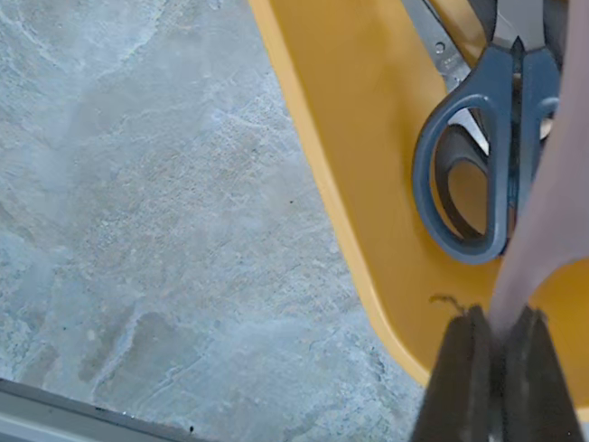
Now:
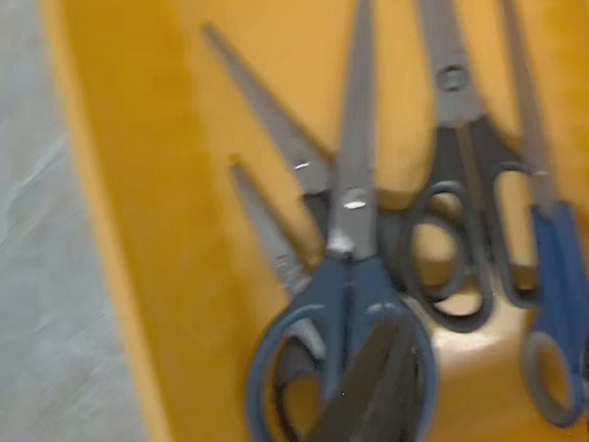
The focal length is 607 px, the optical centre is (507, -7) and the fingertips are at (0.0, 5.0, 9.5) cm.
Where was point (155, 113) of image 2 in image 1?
out of view
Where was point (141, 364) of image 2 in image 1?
[310, 137]
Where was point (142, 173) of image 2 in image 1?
out of view
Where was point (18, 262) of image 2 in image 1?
[177, 35]
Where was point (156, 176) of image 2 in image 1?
out of view
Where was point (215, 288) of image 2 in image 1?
[373, 71]
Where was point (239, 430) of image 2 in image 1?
[409, 208]
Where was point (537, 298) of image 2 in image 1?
out of view
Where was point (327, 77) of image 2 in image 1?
out of view
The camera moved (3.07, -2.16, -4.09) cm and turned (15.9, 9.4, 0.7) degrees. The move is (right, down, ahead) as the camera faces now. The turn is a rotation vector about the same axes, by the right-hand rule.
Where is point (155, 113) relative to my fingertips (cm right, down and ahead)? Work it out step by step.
Match in image 1: out of view, so can't triangulate
Depth ≈ 21.3 cm
Right of the camera ≈ -12.3 cm
Down from the camera ≈ 3.9 cm
From the fingertips = (right, down, depth) - fingertips = (-12.3, 3.9, 21.3) - (0.0, 5.0, 9.5) = (-12.3, -1.1, 11.8) cm
Between the fingers? no
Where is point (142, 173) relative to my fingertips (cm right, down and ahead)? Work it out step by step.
Match in image 1: out of view, so can't triangulate
Depth ≈ 19.6 cm
Right of the camera ≈ -11.8 cm
Down from the camera ≈ 5.4 cm
From the fingertips = (right, down, depth) - fingertips = (-11.8, 5.4, 19.6) - (0.0, 5.0, 9.5) = (-11.8, 0.4, 10.1) cm
Between the fingers? no
